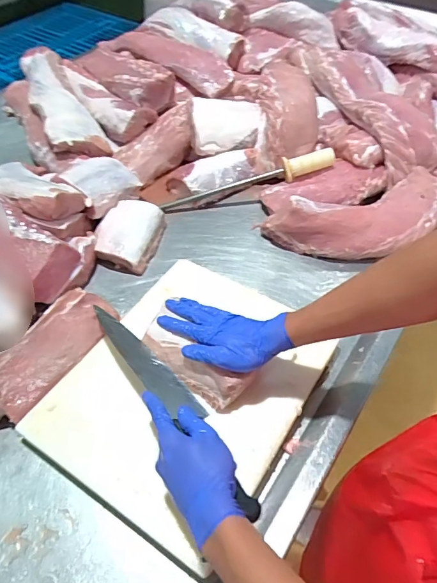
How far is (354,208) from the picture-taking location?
2.544 ft

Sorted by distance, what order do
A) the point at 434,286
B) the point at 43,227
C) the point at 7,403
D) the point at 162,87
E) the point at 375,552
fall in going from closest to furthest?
1. the point at 434,286
2. the point at 375,552
3. the point at 7,403
4. the point at 43,227
5. the point at 162,87

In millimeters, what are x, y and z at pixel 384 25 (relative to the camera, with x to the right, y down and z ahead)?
(425, -681, 1083)

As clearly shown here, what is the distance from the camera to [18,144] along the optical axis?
1.023 metres

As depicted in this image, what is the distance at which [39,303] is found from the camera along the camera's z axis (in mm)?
700

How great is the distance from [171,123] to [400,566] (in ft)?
2.868

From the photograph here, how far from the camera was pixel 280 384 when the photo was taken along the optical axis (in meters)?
0.585

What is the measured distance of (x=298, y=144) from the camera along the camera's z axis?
0.905 meters

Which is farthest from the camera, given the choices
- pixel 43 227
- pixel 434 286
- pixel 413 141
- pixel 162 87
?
pixel 162 87

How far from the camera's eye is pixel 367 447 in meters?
1.515

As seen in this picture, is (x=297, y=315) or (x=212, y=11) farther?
(x=212, y=11)

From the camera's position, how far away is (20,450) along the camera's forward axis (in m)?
0.562

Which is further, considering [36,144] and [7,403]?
[36,144]

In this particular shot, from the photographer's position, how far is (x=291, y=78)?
93.2 cm

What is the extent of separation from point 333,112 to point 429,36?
366 mm

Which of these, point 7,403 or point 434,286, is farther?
point 7,403

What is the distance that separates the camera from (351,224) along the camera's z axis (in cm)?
75.5

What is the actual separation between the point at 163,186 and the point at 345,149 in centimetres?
39.0

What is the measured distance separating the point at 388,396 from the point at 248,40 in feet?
4.095

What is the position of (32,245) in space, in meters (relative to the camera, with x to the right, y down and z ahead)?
(-0.297, -0.073, 0.676)

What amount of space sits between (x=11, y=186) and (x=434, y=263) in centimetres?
66.3

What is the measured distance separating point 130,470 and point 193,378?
0.452ft

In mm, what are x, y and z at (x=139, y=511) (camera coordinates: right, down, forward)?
(-91, 253, 486)
